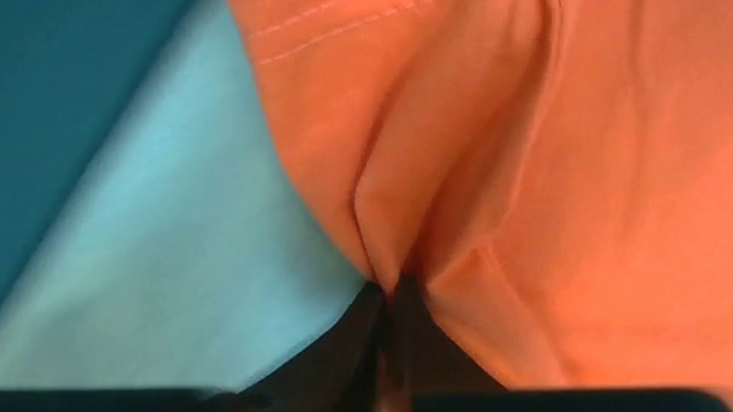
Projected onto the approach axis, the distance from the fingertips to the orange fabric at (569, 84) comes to 2.3 cm.
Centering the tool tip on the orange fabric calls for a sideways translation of 4.0 cm right.
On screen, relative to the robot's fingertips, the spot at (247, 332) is lower.
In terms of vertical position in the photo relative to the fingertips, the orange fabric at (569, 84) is further up.
